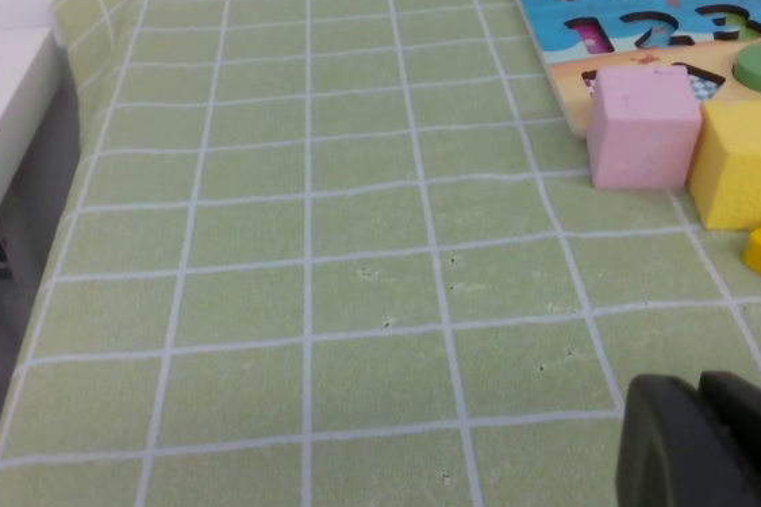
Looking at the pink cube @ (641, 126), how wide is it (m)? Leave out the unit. 0.044
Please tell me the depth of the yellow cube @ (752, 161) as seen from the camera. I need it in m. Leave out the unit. 0.303
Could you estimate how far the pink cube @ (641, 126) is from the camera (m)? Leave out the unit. 0.324
